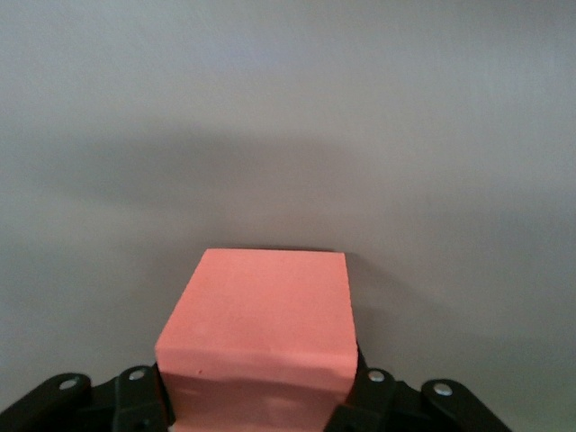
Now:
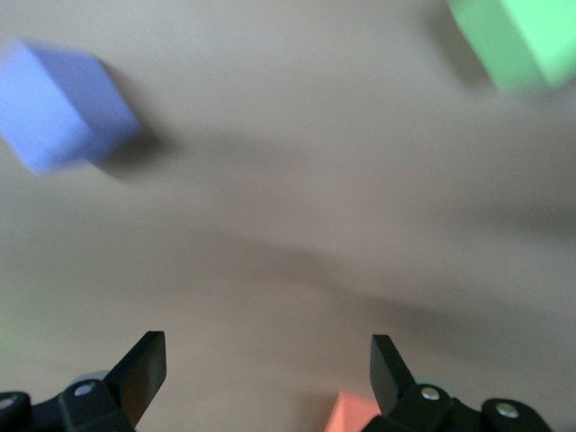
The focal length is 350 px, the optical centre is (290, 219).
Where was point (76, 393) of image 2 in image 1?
on the gripper
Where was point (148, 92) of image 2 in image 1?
out of view
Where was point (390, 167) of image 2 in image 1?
out of view
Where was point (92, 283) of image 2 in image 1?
out of view
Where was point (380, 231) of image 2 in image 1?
out of view
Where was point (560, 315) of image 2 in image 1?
out of view
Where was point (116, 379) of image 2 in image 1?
on the gripper
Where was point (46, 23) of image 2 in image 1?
out of view
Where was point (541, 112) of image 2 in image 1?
out of view
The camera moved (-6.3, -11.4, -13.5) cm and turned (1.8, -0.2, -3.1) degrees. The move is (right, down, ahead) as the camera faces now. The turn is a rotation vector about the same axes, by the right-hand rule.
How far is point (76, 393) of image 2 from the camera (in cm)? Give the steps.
Match in image 1: it moves with the camera, so can't triangulate
Depth by eye ≈ 10.2 cm
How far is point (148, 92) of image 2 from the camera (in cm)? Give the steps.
Match in image 1: out of view, so can't triangulate
Depth by eye ≈ 26.2 cm
